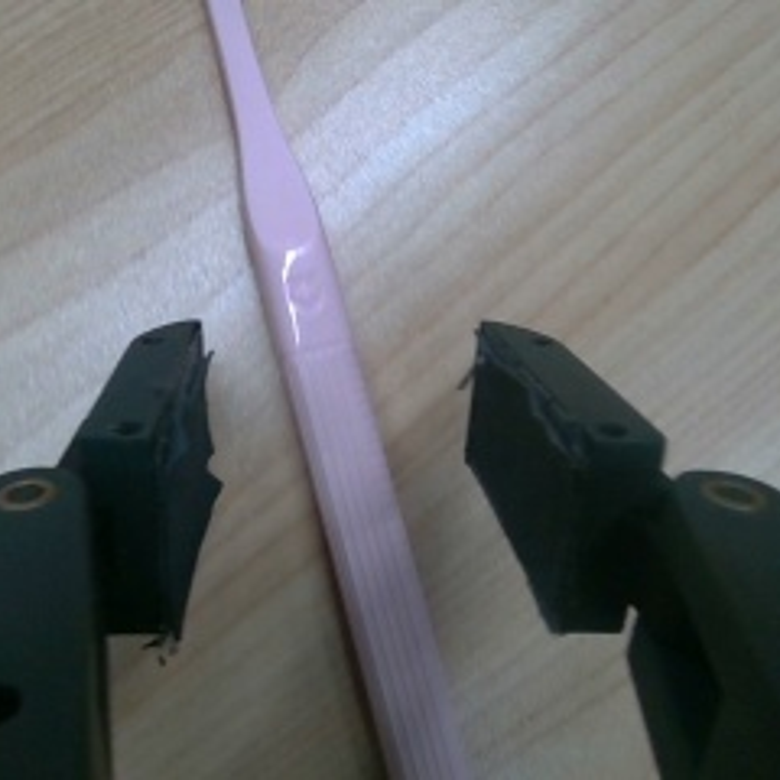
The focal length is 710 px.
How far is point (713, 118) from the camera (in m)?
0.133
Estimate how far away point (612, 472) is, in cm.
7.2
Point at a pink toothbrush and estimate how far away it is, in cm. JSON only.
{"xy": [323, 375], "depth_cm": 11.8}
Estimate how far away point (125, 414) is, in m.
0.078
